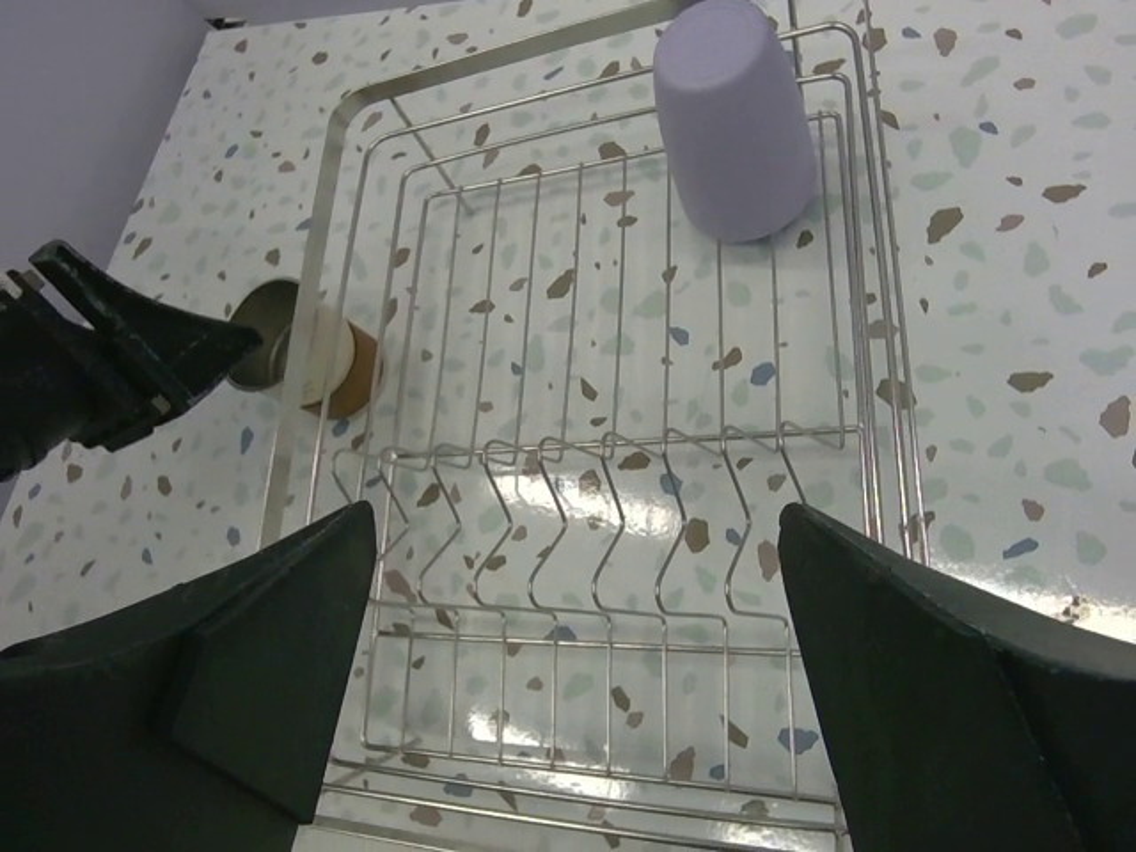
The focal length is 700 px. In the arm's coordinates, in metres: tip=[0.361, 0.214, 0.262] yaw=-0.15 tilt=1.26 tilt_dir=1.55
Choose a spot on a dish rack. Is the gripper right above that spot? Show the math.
Dish rack: pixel (613, 389)
Spot straight below the gripper: (754, 625)
Gap right in the picture ~ -0.073 m
Gap up in the picture ~ 0.142 m
Picture right, in the arm's axes = (cos(yaw), sin(yaw)) = (cos(-0.15), sin(-0.15)) = (0.989, -0.149)
Picture up, in the arm's axes = (-sin(yaw), cos(yaw)) = (0.149, 0.989)
Move = gap right * picture right + gap up * picture up = -0.073 * (0.989, -0.149) + 0.142 * (0.149, 0.989) = (-0.051, 0.151) m
Target = tip + move = (0.361, 0.214) + (-0.051, 0.151) = (0.310, 0.365) m
Length of the move = sqrt((-0.051)**2 + 0.151**2) = 0.159 m
Lined up (within 0.02 m)? 0.159 >= 0.02, so no
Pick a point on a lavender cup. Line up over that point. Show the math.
Lavender cup: pixel (739, 149)
Spot straight below the gripper: (754, 625)
Gap right in the picture ~ 0.027 m, after correcting for the viewing angle (in raw pixels, the point is left of the landing spot)
Gap up in the picture ~ 0.208 m
Picture right, in the arm's axes = (cos(yaw), sin(yaw)) = (cos(-0.15), sin(-0.15)) = (0.989, -0.149)
Picture up, in the arm's axes = (-sin(yaw), cos(yaw)) = (0.149, 0.989)
Move = gap right * picture right + gap up * picture up = 0.027 * (0.989, -0.149) + 0.208 * (0.149, 0.989) = (0.058, 0.202) m
Target = tip + move = (0.361, 0.214) + (0.058, 0.202) = (0.419, 0.416) m
Length of the move = sqrt(0.058**2 + 0.202**2) = 0.210 m
Lined up before moving (within 0.02 m)? 0.210 >= 0.02, so no
